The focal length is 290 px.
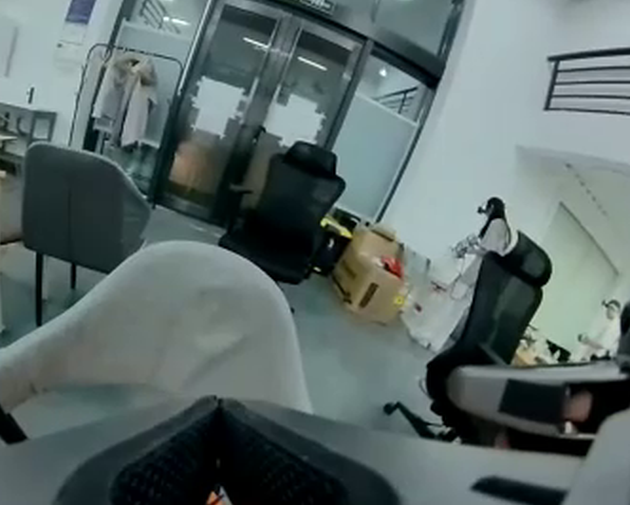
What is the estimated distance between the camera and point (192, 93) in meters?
2.55

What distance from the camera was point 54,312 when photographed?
0.90 m

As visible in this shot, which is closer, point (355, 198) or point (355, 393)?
point (355, 393)

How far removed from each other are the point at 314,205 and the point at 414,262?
1.56 metres

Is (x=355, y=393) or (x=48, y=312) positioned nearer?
(x=48, y=312)

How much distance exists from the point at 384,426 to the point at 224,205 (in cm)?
250.4

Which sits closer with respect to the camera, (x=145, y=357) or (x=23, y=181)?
(x=145, y=357)

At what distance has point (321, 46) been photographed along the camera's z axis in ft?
8.96

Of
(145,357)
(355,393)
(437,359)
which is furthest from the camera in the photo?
(355,393)

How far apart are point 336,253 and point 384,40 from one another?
2323mm

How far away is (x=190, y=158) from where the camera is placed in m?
2.76

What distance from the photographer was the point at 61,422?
57.9cm

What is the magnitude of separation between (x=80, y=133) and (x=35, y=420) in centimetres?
295.1

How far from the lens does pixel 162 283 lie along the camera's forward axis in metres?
0.37

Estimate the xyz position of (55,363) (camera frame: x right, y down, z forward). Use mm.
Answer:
(-343, 161, 270)

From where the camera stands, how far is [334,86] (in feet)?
9.52

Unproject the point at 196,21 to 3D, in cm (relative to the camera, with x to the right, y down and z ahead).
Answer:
(-102.7, -243.2, 234.0)

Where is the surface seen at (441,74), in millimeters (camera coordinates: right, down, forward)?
(1519, -1928, 3047)

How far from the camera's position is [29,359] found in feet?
0.75

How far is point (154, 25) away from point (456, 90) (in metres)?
3.22

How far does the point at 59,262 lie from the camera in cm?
118.5

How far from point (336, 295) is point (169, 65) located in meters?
2.82

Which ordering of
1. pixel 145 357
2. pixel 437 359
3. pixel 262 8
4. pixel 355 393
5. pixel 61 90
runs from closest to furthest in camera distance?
1. pixel 145 357
2. pixel 437 359
3. pixel 355 393
4. pixel 61 90
5. pixel 262 8
